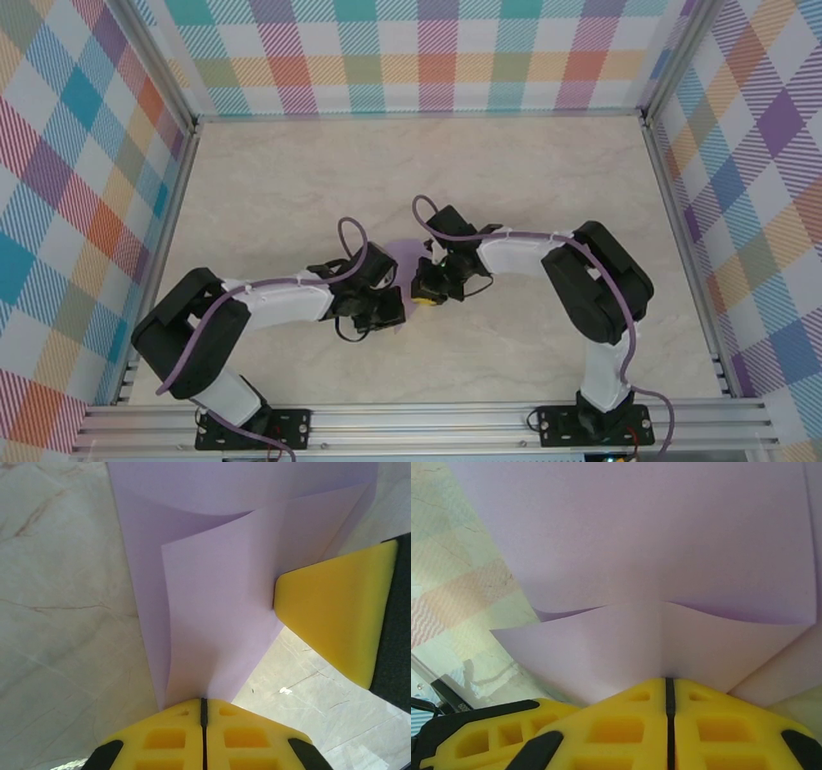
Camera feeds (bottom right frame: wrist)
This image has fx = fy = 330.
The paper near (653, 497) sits 2.3 in from the gripper's fingertips.
